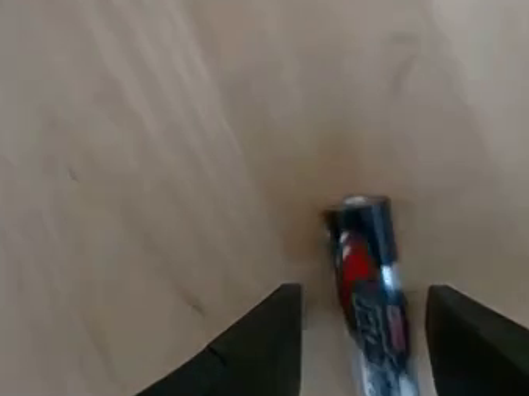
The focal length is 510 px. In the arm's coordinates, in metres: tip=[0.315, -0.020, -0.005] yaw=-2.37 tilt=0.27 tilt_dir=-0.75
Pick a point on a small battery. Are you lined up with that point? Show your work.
Small battery: pixel (357, 219)
Where the gripper would land: (370, 299)
Error right in the image: about -0.003 m
Error up in the image: about 0.017 m
Image right, in the arm's axes = (cos(yaw), sin(yaw)) = (cos(-2.37), sin(-2.37)) = (-0.717, -0.697)
Image up, in the arm's axes = (-sin(yaw), cos(yaw)) = (0.697, -0.717)
Move = error right * image right + error up * image up = -0.003 * (-0.717, -0.697) + 0.017 * (0.697, -0.717) = (0.014, -0.010) m
Goal = tip + move = (0.315, -0.020) + (0.014, -0.010) = (0.329, -0.030) m
Distance to move = sqrt(0.014^2 + (-0.010)^2) = 0.017 m
Lined up (within 0.02 m)? 0.017 < 0.02, so yes
